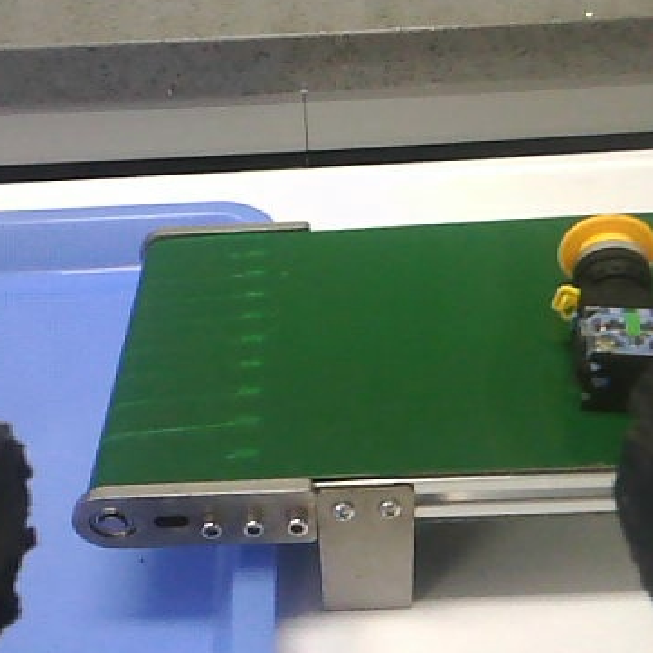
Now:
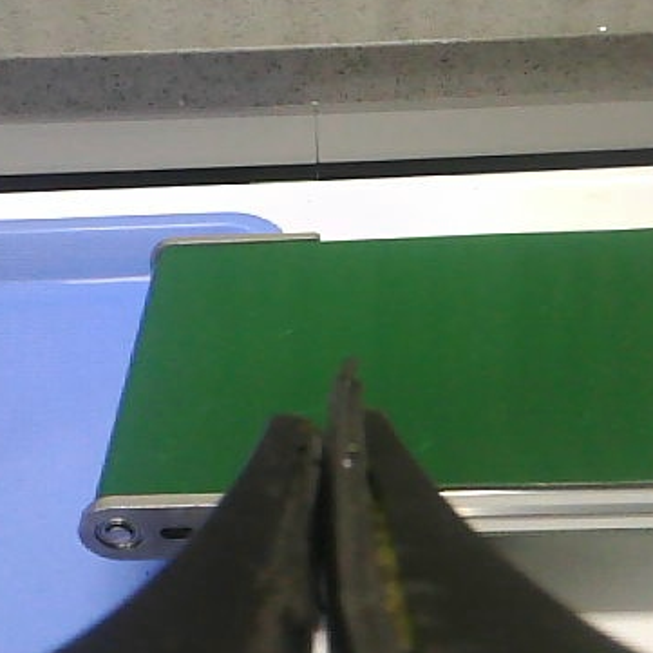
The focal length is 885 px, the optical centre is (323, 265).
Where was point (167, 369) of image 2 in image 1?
[158, 360]
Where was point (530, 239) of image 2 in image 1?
[518, 226]
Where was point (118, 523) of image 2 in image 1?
[111, 513]
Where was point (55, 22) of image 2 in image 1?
[41, 12]
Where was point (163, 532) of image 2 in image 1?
[157, 521]
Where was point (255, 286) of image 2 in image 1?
[246, 276]
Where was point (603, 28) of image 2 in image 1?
[590, 13]
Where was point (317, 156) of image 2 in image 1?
[306, 144]
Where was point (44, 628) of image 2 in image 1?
[40, 617]
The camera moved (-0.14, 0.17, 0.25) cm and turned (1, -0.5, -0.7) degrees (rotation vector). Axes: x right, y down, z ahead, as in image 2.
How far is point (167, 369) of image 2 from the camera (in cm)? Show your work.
Match in image 1: (158, 360)
Lens distortion: small
Corrected for the turn = (158, 360) rotated by (-1, 0.5, 0.7) degrees = (164, 374)
Shift in y = 374 - 369 = 5 px, too small to triangulate
Depth ≈ 35.4 cm
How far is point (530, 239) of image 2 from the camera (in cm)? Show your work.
Match in image 1: (518, 226)
Lens distortion: small
Corrected for the turn = (518, 226) rotated by (-1, 0.5, 0.7) degrees = (526, 244)
Shift in y = 244 - 239 = 5 px, too small to triangulate
Depth ≈ 41.3 cm
